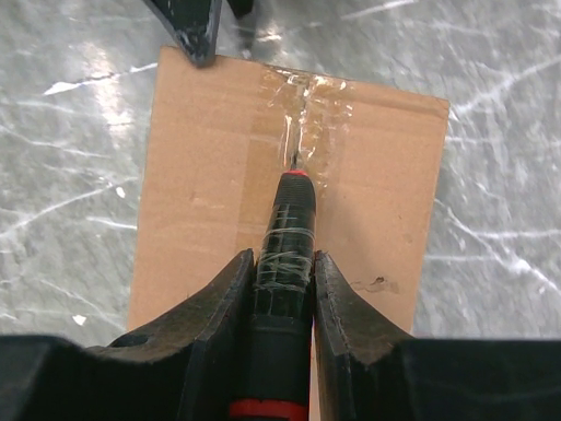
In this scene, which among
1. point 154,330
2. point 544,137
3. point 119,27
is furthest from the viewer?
point 544,137

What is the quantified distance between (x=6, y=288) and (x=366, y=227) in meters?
0.284

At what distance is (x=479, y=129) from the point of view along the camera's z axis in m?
0.339

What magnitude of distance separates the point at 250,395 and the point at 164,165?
15.5 centimetres

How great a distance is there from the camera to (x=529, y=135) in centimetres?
34.2

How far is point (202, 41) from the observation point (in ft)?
0.685

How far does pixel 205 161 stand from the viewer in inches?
9.07

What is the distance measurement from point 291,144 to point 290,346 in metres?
0.141

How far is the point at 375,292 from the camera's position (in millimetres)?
248

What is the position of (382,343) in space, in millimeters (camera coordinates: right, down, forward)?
(18, 23, 73)

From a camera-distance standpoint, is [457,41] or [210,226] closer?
[210,226]

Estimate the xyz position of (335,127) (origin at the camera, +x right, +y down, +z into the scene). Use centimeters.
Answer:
(3.0, -4.5, 23.3)

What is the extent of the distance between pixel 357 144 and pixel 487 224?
179 millimetres

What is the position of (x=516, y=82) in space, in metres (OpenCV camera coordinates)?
(0.191, -0.103, 0.336)

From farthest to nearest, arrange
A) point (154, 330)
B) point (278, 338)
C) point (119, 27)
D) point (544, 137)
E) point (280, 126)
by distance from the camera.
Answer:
point (544, 137) → point (119, 27) → point (280, 126) → point (278, 338) → point (154, 330)

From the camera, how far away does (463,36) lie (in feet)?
1.084

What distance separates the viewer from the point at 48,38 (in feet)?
1.049

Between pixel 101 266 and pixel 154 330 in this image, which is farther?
pixel 101 266

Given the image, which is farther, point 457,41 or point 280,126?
point 457,41

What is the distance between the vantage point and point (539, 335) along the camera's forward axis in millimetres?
363

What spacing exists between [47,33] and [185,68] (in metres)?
0.162

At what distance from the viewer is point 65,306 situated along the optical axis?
1.127ft

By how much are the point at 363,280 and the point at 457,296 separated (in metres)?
0.152
